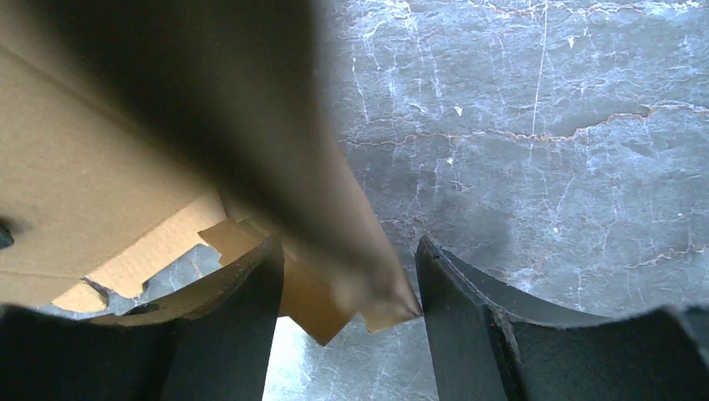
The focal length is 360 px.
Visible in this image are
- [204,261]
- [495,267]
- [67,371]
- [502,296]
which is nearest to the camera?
[67,371]

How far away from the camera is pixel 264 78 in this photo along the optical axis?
0.575 ft

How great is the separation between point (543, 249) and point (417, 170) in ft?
0.204

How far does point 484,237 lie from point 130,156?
14.6 cm

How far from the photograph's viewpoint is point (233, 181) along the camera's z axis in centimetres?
16.5

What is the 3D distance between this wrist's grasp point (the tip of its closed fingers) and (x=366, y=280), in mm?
19

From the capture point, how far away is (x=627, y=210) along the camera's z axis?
0.479 feet

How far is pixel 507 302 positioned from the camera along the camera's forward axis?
0.261 feet

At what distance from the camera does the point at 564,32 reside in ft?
0.529

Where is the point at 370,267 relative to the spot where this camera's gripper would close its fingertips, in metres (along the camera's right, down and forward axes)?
(0.009, 0.012, 0.006)

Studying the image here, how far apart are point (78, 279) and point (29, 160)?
9.0 cm

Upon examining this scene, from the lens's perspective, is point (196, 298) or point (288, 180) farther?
point (288, 180)

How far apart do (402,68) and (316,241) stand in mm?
92

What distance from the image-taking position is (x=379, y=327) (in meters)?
0.157

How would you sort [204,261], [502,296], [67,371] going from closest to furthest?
[67,371]
[502,296]
[204,261]

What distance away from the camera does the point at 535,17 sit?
0.165 meters

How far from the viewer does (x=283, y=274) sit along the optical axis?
0.147 meters

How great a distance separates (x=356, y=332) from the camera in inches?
6.27

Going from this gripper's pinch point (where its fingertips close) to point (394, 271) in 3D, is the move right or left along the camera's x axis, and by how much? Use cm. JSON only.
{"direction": "right", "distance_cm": 2.0}

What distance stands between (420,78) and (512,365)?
14.0cm

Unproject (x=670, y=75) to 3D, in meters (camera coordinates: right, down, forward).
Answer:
(0.134, -0.053, 0.151)

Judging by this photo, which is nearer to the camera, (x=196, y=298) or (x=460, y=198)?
(x=196, y=298)

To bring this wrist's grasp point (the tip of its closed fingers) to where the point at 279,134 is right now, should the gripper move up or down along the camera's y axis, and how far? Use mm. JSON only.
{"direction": "up", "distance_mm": 48}

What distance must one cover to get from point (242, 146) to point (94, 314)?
0.120 m

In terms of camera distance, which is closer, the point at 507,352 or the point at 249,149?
the point at 507,352

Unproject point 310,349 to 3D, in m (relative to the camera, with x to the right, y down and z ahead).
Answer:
(-0.019, 0.067, 0.162)

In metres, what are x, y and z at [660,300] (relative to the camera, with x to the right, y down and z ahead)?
(0.120, 0.038, 0.139)
